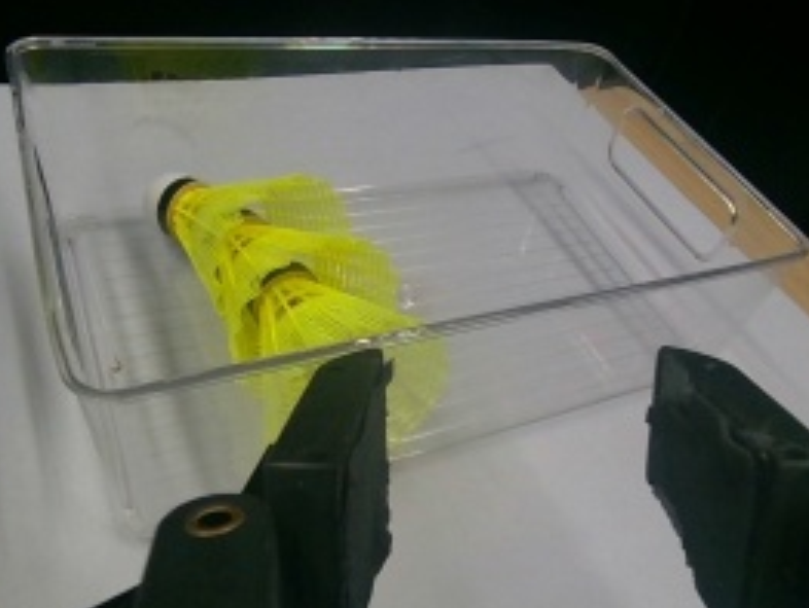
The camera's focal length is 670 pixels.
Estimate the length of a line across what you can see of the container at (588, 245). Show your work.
Real size ≈ 17.3 cm
Edges: (355, 37), (470, 437)
Apparent size = √((470 - 355)² + (437 - 37)²) = 416 px
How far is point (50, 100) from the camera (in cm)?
23.7
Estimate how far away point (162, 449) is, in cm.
17.5
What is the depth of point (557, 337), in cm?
21.8
